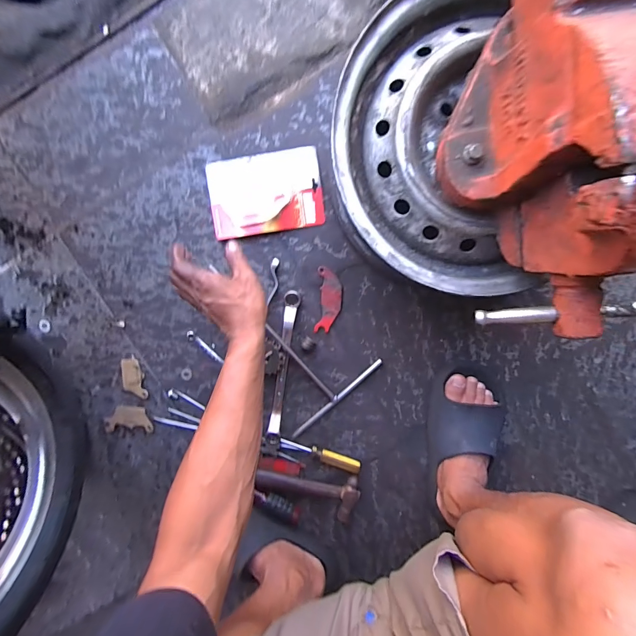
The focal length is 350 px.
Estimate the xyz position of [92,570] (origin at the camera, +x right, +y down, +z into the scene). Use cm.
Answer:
(-41.0, 45.9, 63.7)

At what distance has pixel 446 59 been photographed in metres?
0.377

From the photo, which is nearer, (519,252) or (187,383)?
(519,252)

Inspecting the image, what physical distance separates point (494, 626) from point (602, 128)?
339mm

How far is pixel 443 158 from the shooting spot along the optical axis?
369 mm

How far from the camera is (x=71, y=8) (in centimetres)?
53.8

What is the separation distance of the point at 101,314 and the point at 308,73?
19.72 inches

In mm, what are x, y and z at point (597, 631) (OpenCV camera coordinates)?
(144, 161, 180)

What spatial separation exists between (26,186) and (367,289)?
0.566m

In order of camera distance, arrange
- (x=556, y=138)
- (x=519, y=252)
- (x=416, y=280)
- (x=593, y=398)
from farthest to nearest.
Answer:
(x=593, y=398) → (x=416, y=280) → (x=519, y=252) → (x=556, y=138)

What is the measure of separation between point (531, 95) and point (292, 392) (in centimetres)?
48.4

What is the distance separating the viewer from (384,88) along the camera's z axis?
0.410 meters

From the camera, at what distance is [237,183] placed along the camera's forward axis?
53.9cm

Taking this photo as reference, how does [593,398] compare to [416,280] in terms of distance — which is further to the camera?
[593,398]

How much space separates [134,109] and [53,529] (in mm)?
632

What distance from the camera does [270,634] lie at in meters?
0.381

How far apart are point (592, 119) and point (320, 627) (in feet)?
1.837

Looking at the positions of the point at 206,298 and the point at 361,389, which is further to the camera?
the point at 361,389

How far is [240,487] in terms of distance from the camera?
0.379 metres

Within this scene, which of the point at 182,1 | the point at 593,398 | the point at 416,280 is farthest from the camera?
the point at 593,398

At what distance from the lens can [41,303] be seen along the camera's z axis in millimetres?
573

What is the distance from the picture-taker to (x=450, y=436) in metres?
0.554

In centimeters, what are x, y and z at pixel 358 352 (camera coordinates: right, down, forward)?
(6.7, 5.6, 58.1)
